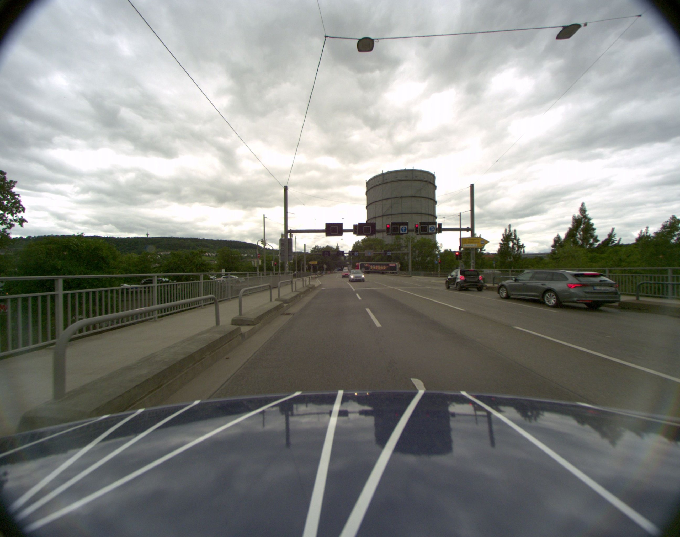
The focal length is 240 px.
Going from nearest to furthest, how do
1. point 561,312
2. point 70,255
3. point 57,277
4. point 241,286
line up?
point 561,312
point 241,286
point 57,277
point 70,255

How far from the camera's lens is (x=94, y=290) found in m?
23.7

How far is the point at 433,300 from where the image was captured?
40.4 ft

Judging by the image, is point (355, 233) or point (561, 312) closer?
point (561, 312)

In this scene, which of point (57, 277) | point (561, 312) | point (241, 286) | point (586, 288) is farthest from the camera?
point (57, 277)

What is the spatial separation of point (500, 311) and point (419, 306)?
2.93 metres

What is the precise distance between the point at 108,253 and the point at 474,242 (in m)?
39.0

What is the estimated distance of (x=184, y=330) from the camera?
20.3 feet

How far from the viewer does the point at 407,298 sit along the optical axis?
13.3 meters

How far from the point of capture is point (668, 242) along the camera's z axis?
17.4m

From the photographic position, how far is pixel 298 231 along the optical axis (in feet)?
80.9

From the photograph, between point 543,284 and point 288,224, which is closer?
point 543,284

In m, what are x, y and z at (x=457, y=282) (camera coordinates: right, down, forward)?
(8.25, 0.83, 16.91)

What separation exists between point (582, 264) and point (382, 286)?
50.3 ft

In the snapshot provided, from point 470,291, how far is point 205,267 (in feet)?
81.8

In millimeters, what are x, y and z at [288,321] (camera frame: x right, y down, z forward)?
(-1780, 1680, 8007)

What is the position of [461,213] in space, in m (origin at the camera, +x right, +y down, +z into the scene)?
(21.30, -10.24, 42.33)

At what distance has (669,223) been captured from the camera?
17269 mm

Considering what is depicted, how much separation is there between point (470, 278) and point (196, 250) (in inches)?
1022

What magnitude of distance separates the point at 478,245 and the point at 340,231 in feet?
46.8

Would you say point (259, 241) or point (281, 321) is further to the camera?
point (259, 241)

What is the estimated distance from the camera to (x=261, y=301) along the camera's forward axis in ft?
38.9

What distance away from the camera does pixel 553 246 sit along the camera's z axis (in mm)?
31115
